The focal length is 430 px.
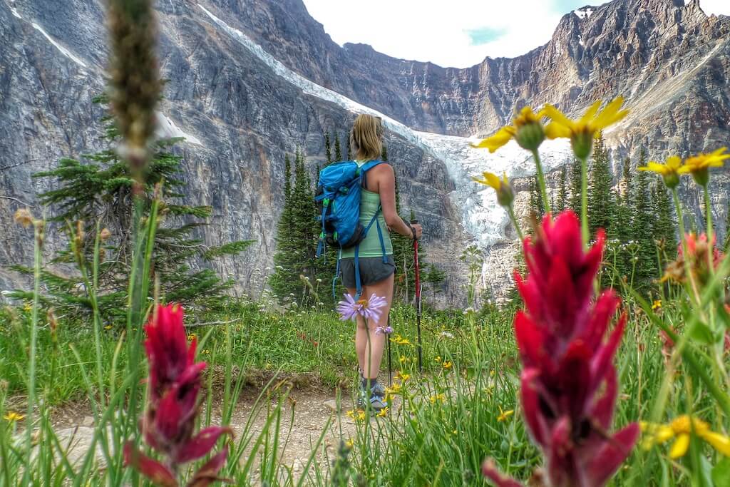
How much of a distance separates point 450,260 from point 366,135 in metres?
71.8

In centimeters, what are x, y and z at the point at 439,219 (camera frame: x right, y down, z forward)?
(1367, -445, 7969)

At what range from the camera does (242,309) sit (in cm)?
748

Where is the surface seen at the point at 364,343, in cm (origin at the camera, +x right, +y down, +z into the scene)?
(0, 96, 416)

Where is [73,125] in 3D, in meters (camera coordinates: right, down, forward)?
(-30.27, -12.27, 45.03)

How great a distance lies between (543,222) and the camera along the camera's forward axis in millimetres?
459

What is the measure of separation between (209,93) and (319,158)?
795 inches

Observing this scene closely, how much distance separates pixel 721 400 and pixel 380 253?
12.5ft

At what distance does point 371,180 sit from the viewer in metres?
4.49

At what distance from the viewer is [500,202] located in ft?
3.50

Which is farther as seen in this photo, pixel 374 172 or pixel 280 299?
pixel 280 299

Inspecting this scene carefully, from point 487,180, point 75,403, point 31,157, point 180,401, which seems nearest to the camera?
point 180,401

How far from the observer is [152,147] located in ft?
1.22

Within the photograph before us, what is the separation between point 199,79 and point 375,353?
7542 cm

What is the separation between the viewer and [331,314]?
10.2m

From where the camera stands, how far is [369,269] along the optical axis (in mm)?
4332

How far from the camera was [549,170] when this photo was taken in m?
77.7

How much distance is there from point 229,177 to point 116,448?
202ft

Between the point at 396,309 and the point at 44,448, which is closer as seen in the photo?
the point at 44,448

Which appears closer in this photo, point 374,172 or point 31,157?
point 374,172

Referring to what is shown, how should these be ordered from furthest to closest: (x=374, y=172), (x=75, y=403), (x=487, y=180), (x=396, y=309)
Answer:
(x=396, y=309)
(x=374, y=172)
(x=75, y=403)
(x=487, y=180)

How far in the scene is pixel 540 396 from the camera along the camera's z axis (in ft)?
1.15

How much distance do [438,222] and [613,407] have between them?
8021 cm
